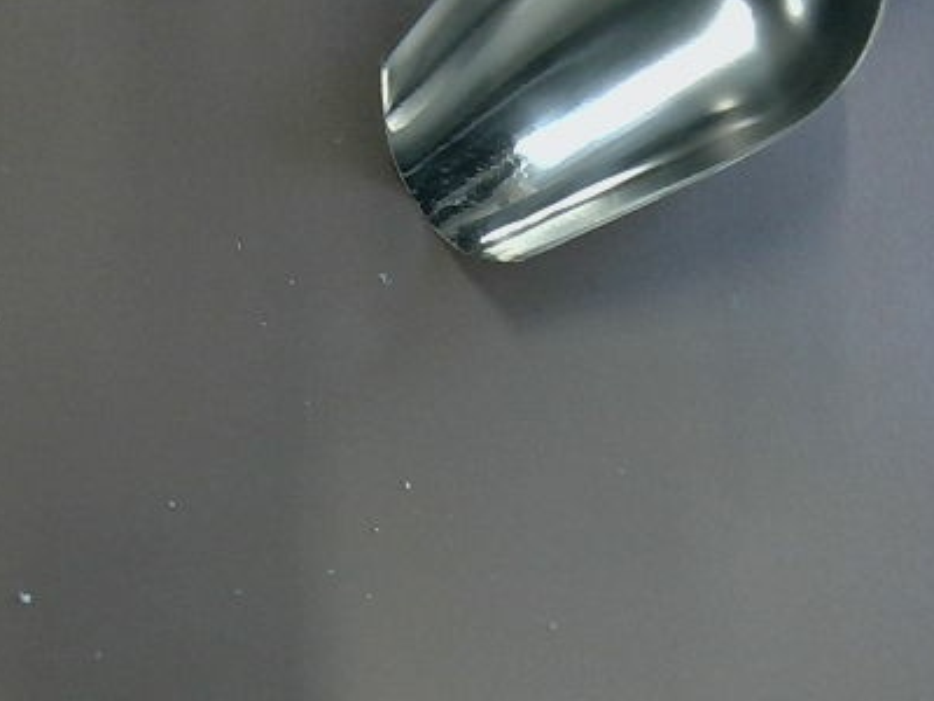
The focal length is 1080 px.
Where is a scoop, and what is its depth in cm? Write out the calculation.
Position in the image: (584, 73)
Endpoints: (384, 98), (825, 98)
Size in pixels = 825 - 384 = 441 px
Real size: about 12.3 cm
Depth = focal length * real size / size in pixels = 1080 * 12.3 / 441 = 30.1 cm
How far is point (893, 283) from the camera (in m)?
0.331
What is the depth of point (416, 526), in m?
0.326
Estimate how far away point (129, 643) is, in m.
0.323
